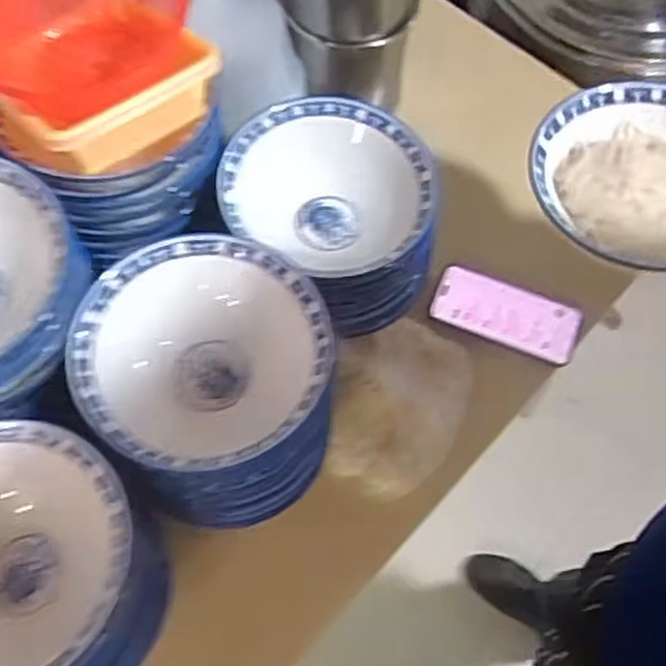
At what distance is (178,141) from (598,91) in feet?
1.246

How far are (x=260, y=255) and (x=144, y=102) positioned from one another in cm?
14.7

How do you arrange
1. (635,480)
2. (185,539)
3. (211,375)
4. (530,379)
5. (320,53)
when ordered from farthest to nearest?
(635,480) > (320,53) > (530,379) > (185,539) > (211,375)

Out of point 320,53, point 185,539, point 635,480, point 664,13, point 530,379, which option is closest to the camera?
point 185,539

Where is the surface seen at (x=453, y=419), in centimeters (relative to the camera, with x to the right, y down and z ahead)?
(12.3, 8.8, 80.1)

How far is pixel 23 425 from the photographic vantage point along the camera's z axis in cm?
57.7

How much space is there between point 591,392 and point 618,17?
2.121 feet

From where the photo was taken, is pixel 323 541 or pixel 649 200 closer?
pixel 649 200

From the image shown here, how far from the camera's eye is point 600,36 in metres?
1.133

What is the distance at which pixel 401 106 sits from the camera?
106.0 centimetres

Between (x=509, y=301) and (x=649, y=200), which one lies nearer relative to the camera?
(x=649, y=200)

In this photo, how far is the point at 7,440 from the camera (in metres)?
0.578

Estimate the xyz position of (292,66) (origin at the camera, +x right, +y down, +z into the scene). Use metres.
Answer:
(-0.047, -0.308, 0.929)

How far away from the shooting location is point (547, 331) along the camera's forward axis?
890 millimetres

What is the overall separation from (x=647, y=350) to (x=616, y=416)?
5.56 inches

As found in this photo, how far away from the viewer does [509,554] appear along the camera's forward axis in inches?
59.56

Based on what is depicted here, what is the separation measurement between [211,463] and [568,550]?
111.4cm

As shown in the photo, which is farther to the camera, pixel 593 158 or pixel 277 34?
pixel 277 34

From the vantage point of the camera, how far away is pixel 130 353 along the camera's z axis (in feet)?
2.138

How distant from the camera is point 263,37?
90.1 centimetres

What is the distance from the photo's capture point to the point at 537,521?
149.5cm

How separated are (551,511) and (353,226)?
918mm

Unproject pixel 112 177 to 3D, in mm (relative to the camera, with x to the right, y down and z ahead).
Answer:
(-184, -129, 665)
